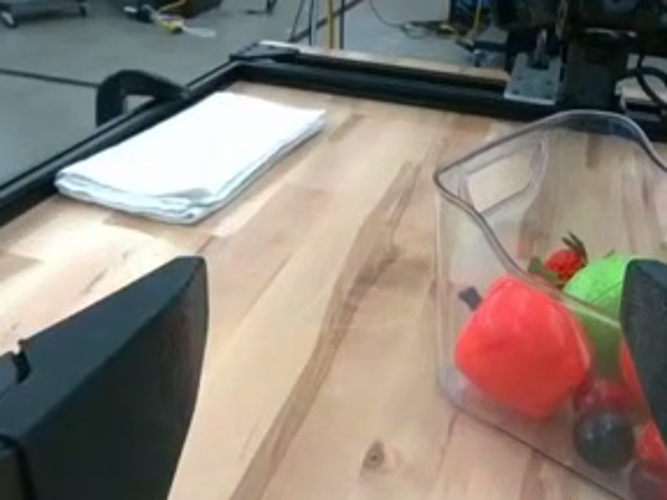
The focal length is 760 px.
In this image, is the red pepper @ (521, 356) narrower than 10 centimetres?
Yep.
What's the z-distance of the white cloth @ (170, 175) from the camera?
58.6 centimetres.
